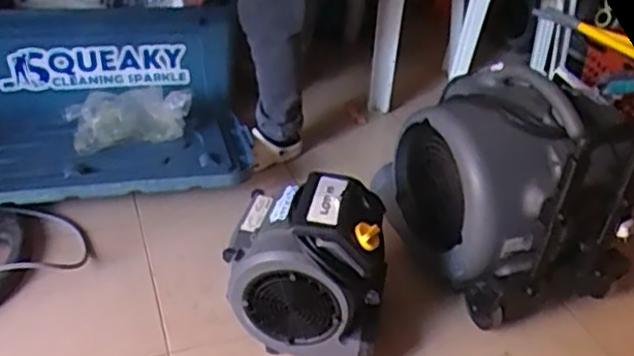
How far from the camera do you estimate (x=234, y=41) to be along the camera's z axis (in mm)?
1734

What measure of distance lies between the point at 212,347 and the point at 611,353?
73.1 cm

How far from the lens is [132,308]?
1.278 m

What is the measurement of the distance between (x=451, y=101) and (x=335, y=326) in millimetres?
499

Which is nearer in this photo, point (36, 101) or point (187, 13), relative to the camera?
point (187, 13)

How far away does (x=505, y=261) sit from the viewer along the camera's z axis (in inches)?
49.25

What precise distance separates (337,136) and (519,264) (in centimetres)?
81.8

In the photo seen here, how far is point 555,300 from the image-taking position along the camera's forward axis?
4.269ft

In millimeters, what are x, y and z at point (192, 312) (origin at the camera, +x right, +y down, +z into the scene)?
(-236, 255, 1276)

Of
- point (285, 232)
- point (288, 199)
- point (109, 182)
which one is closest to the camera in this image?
point (285, 232)

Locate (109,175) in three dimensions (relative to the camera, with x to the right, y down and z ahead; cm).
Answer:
(-48.0, -0.5, 155.0)

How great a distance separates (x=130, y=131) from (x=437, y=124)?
2.572 feet

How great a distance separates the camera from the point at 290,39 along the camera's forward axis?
158.9 centimetres

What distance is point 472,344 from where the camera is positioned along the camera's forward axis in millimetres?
1285

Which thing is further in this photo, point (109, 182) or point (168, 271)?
point (109, 182)

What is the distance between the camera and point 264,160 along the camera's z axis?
1.732 metres

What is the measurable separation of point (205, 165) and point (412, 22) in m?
1.252

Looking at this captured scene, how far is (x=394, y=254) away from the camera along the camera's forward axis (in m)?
1.442

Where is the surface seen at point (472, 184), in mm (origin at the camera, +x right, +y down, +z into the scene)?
(282, 11, 1228)

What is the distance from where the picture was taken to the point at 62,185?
1488 mm

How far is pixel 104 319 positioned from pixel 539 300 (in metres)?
0.819

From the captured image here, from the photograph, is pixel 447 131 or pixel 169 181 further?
pixel 169 181

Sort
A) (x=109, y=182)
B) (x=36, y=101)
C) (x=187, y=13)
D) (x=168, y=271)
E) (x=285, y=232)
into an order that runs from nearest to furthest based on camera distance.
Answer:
1. (x=285, y=232)
2. (x=168, y=271)
3. (x=109, y=182)
4. (x=187, y=13)
5. (x=36, y=101)
